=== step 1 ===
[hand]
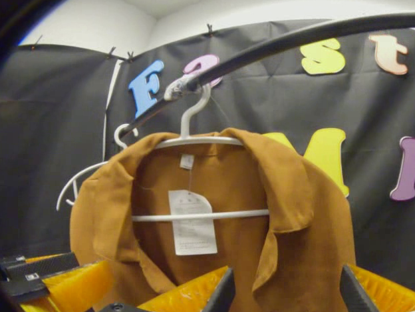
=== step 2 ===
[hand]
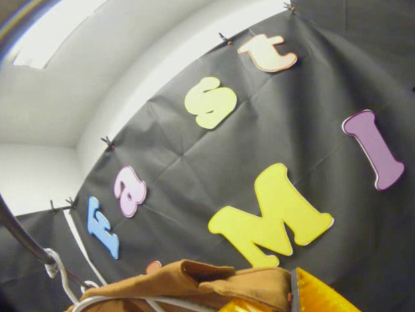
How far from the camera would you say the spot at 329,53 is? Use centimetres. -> approx. 66.5 centimetres
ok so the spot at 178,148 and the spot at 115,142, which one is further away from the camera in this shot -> the spot at 115,142
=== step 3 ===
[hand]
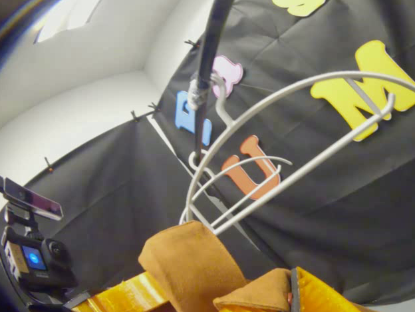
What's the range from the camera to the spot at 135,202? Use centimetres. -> approx. 121.2 centimetres
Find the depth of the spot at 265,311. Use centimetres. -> approx. 7.0 centimetres
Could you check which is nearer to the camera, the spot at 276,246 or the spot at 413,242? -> the spot at 413,242
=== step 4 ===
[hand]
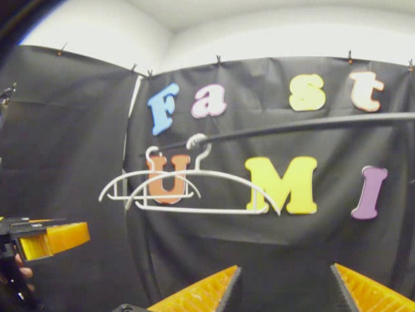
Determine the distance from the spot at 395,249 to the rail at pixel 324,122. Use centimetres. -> approx. 96.8 centimetres
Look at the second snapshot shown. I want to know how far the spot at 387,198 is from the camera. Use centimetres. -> approx. 45.1 centimetres
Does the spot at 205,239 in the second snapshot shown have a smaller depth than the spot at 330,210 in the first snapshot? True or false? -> false
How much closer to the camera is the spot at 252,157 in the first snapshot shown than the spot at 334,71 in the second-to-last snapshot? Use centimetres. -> 37.2 centimetres
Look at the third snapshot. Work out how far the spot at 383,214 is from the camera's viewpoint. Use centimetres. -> approx. 58.8 centimetres
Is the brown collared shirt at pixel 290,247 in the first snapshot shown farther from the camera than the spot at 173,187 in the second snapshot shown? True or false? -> false
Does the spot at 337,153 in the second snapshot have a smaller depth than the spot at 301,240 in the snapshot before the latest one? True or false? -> true
